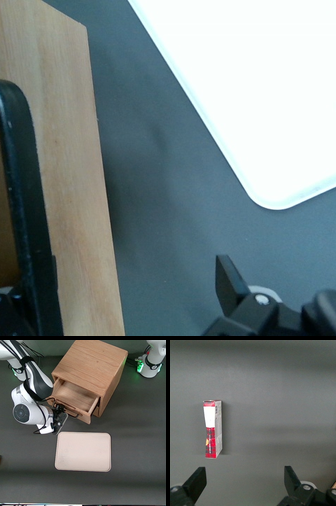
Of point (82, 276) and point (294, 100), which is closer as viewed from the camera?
point (82, 276)

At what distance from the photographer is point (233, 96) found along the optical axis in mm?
332

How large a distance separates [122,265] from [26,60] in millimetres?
351

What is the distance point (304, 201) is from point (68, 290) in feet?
0.90

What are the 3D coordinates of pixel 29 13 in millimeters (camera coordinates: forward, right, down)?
(166, -89, -99)

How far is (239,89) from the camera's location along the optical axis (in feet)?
1.08

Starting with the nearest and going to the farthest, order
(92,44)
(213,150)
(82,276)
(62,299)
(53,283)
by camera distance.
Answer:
(53,283), (62,299), (82,276), (213,150), (92,44)

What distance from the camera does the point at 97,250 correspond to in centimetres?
19.6

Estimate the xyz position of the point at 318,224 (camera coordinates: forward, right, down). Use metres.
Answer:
(0.322, 0.173, 0.066)

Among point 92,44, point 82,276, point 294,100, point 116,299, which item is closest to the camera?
point 82,276

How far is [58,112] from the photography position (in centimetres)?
18.0

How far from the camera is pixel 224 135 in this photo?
34.2 centimetres

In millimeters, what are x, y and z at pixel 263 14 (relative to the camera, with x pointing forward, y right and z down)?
(310, 108, -174)

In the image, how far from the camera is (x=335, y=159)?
305 millimetres

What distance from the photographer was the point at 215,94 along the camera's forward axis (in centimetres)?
34.0

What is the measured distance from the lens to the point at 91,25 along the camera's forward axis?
0.39m

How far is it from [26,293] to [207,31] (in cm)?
33.3

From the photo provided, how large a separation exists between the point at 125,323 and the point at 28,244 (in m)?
0.42

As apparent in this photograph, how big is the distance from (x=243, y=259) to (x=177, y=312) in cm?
13.8

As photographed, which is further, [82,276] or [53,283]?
[82,276]

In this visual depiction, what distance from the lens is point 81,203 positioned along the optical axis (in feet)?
0.62

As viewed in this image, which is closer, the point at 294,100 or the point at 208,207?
the point at 294,100

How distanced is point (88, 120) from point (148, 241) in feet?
0.82
